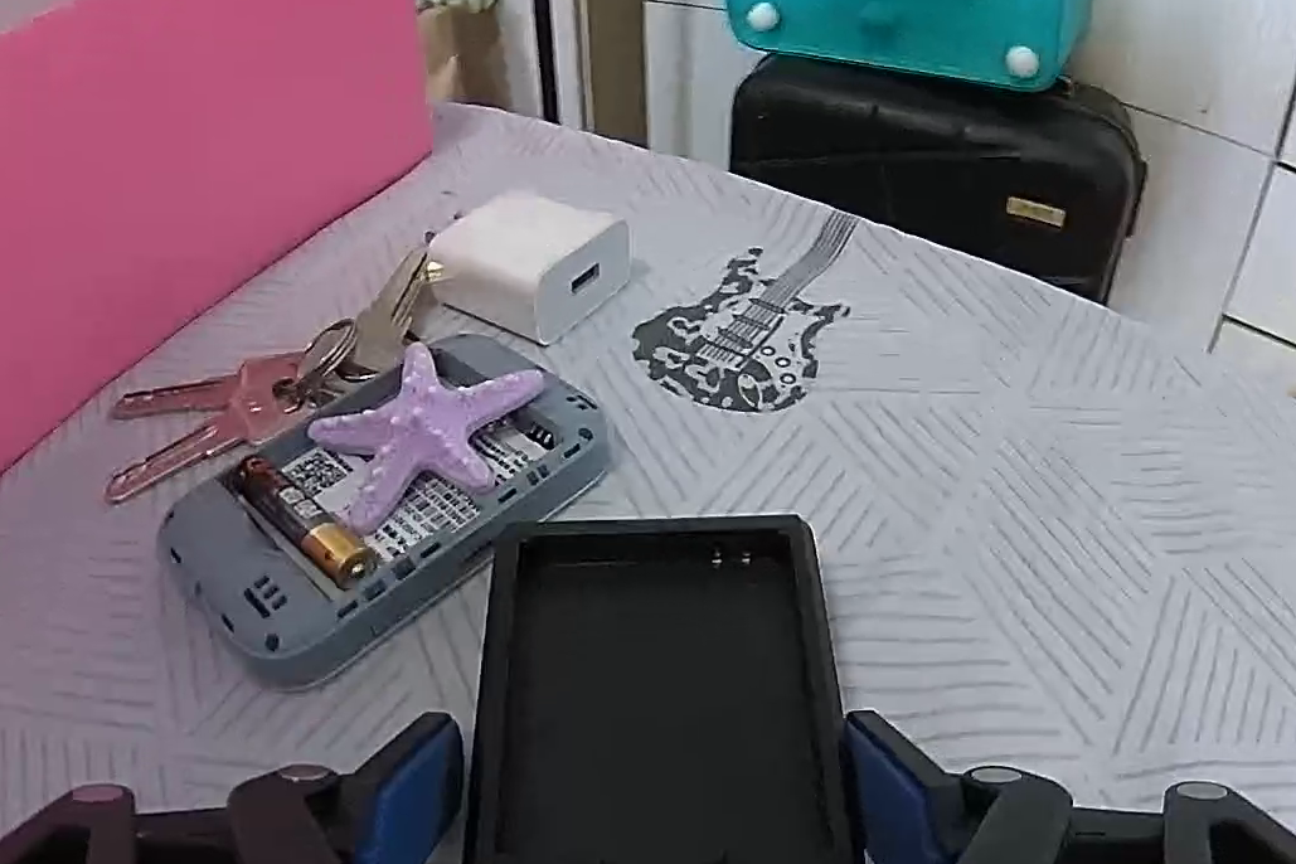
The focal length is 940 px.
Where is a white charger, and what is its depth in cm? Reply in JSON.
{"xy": [533, 261], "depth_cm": 24.1}
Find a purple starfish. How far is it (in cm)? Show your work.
Position in the image: (420, 437)
Edges: (356, 454), (550, 378)
Span in the image = √((550 - 356)² + (454 - 378)²) = 208 px
Real span ≈ 4.8 cm
Depth = focal length × real span / span in the image = 940 × 4.8 / 208 = 21.7 cm
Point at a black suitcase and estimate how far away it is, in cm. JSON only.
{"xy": [936, 179], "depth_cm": 72.3}
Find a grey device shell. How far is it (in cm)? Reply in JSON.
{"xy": [394, 506], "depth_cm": 19.6}
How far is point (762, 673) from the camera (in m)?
0.15
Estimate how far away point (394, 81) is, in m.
0.30
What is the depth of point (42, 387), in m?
0.22
